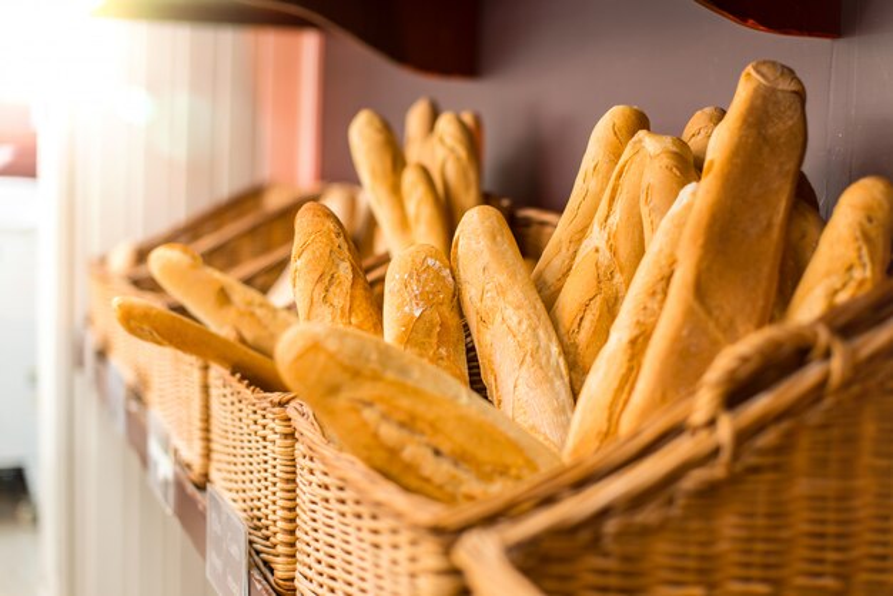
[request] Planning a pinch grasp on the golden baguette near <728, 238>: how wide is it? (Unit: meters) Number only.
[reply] 0.078
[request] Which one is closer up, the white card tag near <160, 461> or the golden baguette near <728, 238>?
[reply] golden baguette
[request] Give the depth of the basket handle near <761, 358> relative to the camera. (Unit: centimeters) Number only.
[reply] 119.6
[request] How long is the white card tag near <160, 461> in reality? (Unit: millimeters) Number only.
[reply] 136
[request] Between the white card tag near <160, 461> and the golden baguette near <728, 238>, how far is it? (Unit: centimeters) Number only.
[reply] 104.4
